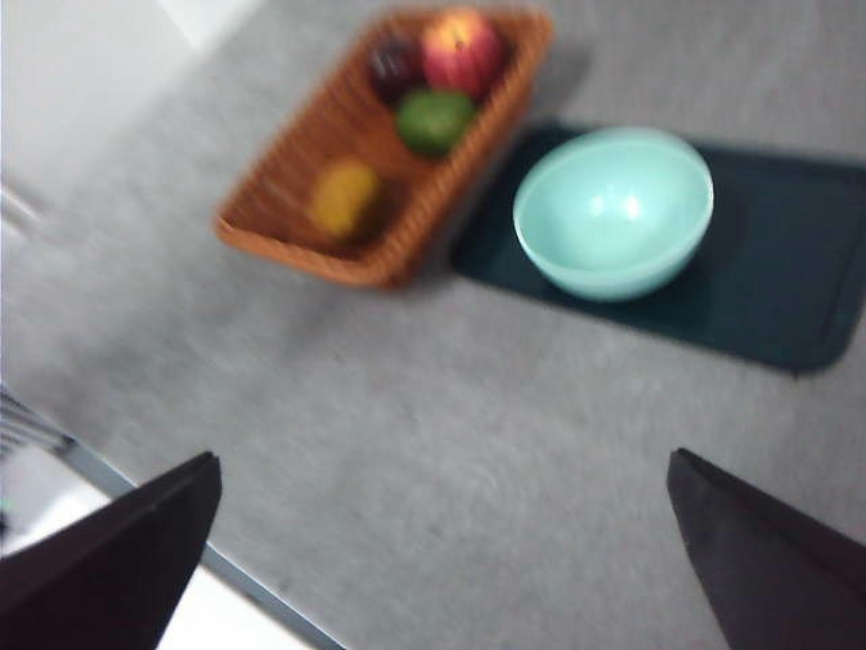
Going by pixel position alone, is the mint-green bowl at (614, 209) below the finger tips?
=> no
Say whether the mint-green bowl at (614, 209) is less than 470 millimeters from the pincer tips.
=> yes
